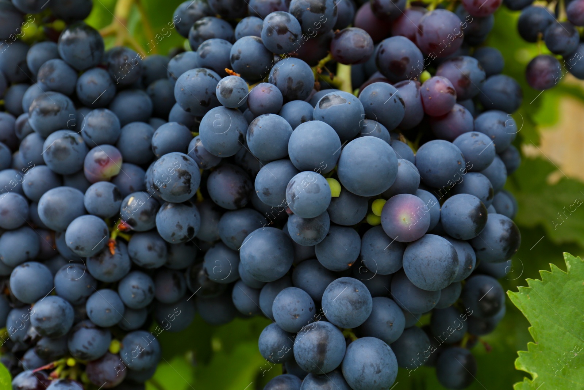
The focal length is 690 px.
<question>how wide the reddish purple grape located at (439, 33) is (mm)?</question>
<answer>15 mm</answer>
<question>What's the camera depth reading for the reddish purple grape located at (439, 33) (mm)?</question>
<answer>207 mm</answer>
